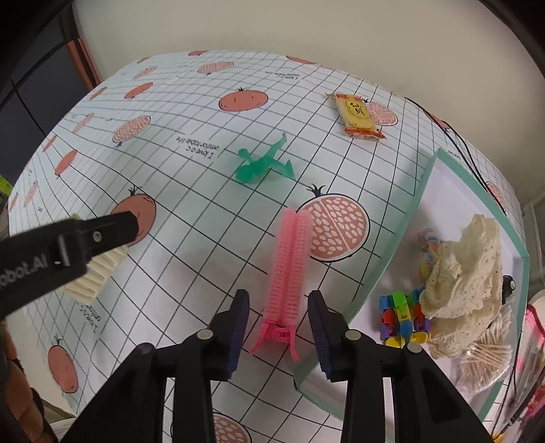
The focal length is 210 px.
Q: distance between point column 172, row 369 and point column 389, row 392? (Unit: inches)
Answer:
6.3 in.
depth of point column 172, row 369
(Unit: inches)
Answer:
2.4 in.
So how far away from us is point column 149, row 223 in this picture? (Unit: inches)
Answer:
6.8 in.
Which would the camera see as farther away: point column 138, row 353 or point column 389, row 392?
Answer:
Point column 389, row 392.
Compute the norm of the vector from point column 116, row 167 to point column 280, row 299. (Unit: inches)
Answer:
10.3 in.
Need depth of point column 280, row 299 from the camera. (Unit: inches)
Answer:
5.3 in.
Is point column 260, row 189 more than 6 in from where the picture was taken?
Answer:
Yep.
